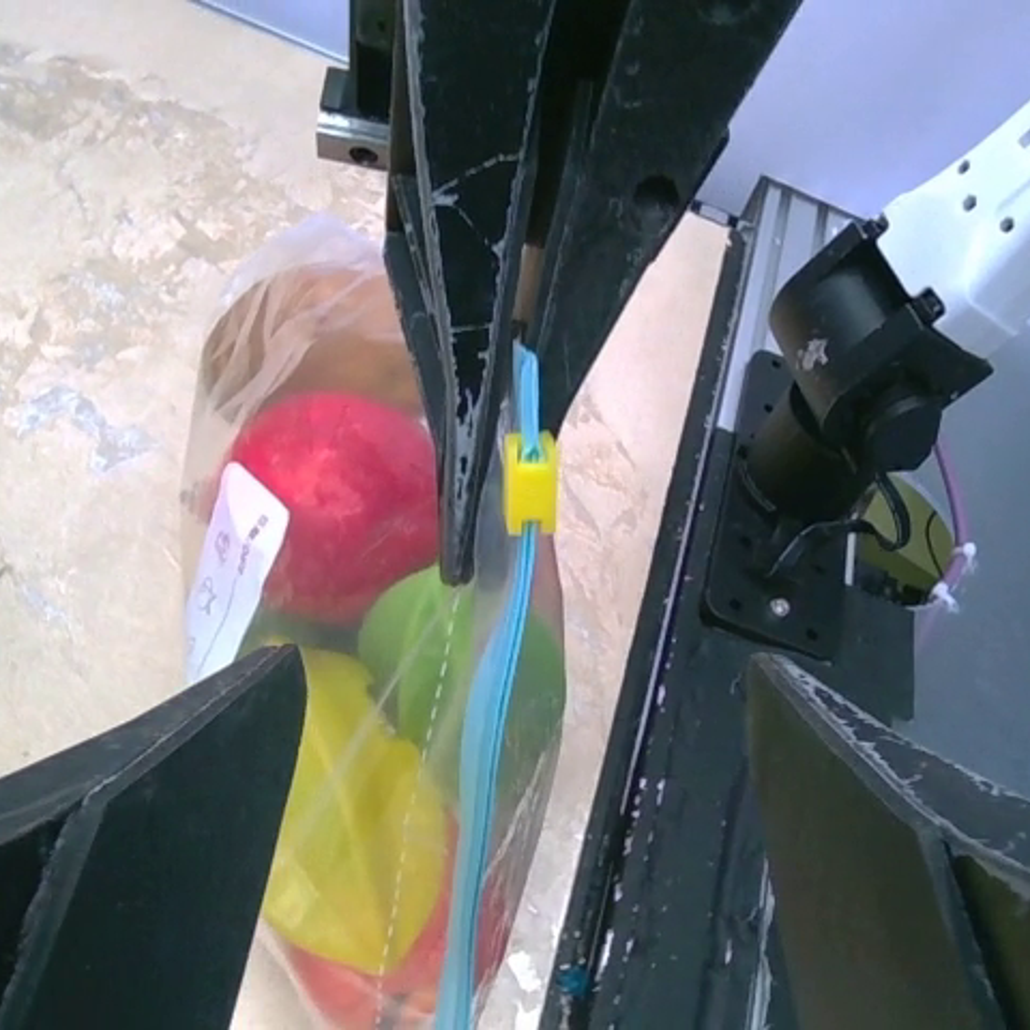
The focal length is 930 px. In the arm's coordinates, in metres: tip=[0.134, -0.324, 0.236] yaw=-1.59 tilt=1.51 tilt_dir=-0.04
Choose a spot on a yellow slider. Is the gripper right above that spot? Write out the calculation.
Yellow slider: pixel (531, 479)
Spot straight below the gripper: (381, 979)
Gap right in the picture: about -0.002 m
Gap up in the picture: about 0.030 m
Picture right, in the arm's axes = (cos(yaw), sin(yaw)) = (cos(-1.59), sin(-1.59)) = (-0.019, -1.000)
Picture up, in the arm's axes = (-sin(yaw), cos(yaw)) = (1.000, -0.019)
Move = gap right * picture right + gap up * picture up = -0.002 * (-0.019, -1.000) + 0.030 * (1.000, -0.019) = (0.030, 0.001) m
New position = tip + move = (0.134, -0.324) + (0.030, 0.001) = (0.164, -0.323) m
Distance to move = sqrt(0.030^2 + 0.001^2) = 0.030 m
Lined up (within 0.02 m)? 0.030 >= 0.02, so no
